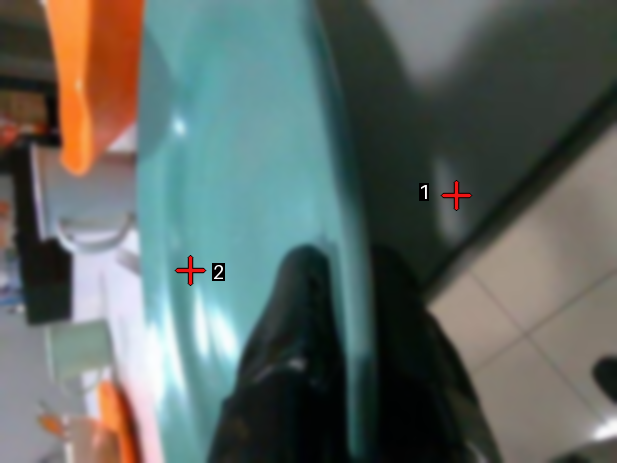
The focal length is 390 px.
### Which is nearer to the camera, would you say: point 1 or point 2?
point 1

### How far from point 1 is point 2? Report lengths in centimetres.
approximately 15.6 cm

